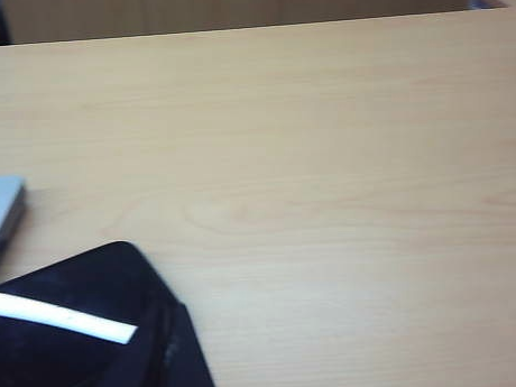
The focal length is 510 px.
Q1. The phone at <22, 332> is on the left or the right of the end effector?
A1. left

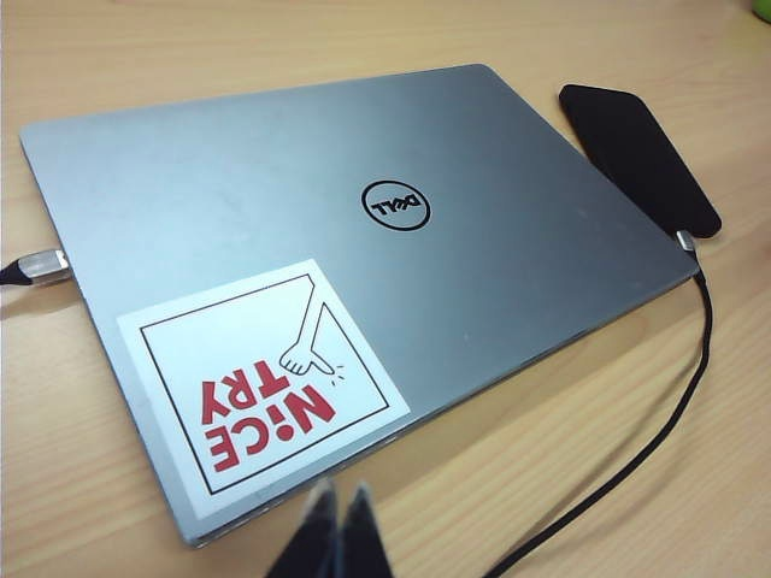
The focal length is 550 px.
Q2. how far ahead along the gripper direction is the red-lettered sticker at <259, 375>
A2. 5 inches

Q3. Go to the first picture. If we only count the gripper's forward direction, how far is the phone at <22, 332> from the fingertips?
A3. 4 inches

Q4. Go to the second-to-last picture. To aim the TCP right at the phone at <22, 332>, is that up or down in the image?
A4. down

